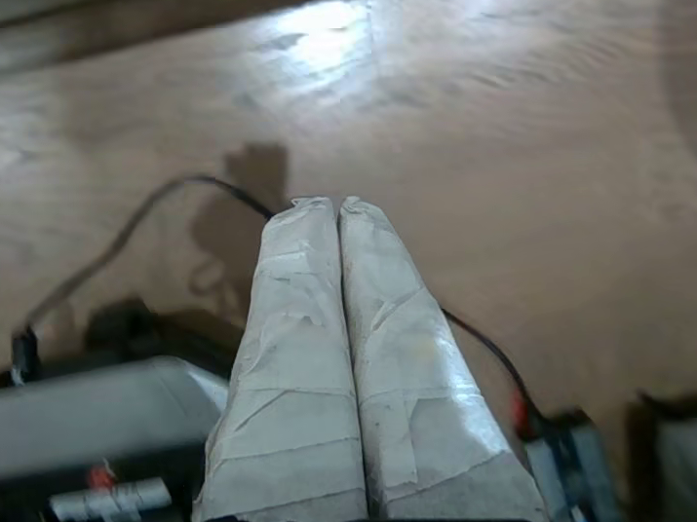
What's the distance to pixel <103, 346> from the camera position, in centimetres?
About 79.5 cm.
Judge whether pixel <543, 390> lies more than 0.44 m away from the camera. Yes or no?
Yes.
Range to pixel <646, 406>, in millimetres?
About 974 mm.
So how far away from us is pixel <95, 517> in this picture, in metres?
About 0.678 m.
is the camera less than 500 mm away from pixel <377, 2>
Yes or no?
No.
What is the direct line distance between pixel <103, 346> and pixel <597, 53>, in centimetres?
About 73.4 cm.
